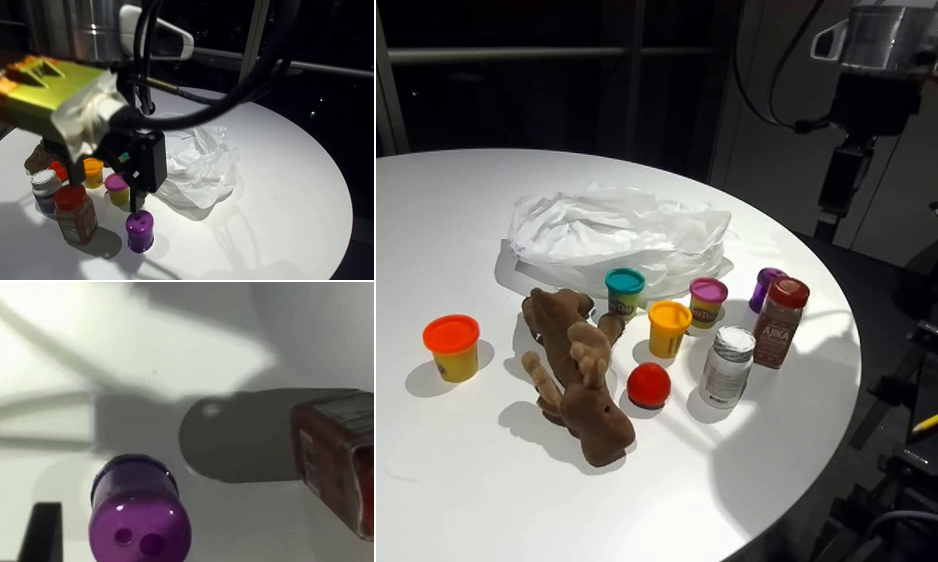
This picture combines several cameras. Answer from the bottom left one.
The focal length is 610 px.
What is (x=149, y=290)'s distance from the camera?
0.296m

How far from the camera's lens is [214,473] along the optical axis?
32.2cm

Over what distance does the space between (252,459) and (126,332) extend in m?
0.092

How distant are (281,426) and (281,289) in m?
0.068

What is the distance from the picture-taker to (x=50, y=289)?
0.290m

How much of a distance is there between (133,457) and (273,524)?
0.084 m

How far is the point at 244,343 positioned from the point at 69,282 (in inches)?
3.56

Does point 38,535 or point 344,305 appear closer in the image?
point 38,535

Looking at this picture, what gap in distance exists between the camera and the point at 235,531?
33.1 cm

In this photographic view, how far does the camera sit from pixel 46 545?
0.415 ft

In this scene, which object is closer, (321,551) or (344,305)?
(344,305)

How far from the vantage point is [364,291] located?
0.308m

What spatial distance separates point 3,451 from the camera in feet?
1.004

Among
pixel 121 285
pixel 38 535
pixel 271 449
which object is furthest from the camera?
pixel 271 449

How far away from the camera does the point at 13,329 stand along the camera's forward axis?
29.2 cm

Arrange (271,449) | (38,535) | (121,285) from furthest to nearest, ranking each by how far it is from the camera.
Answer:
1. (271,449)
2. (121,285)
3. (38,535)

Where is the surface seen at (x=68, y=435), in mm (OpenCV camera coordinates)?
(-61, 7, 308)

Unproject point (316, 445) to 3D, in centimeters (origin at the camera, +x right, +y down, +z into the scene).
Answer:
(5.6, 1.1, 27.8)

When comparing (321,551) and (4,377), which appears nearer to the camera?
(4,377)

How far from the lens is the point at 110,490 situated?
261mm

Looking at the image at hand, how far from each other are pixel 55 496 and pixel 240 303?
0.444 ft

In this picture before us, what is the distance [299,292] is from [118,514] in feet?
0.464

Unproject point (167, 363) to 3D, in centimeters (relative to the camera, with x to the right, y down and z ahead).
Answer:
(-1.0, -2.9, 30.5)
